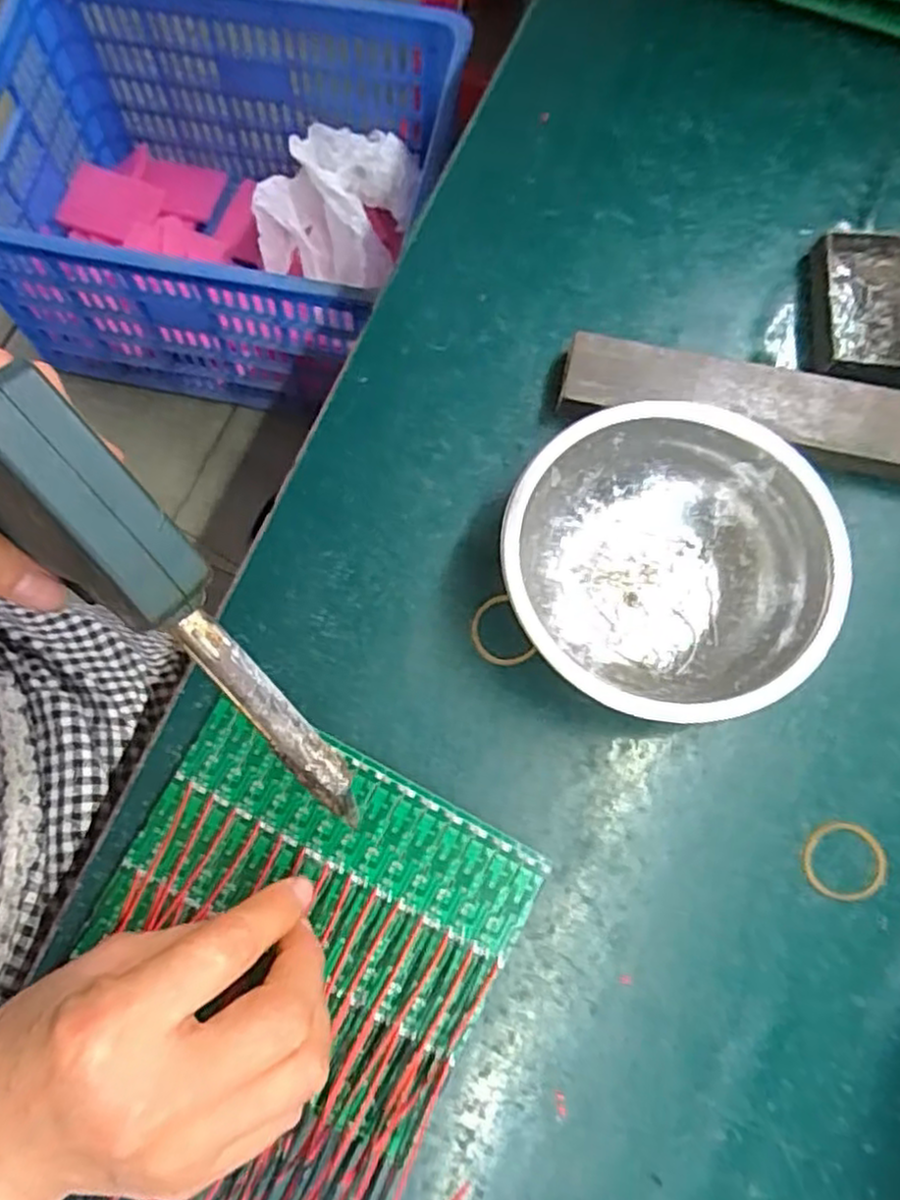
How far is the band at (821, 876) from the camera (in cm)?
29.1
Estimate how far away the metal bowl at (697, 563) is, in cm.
30.1
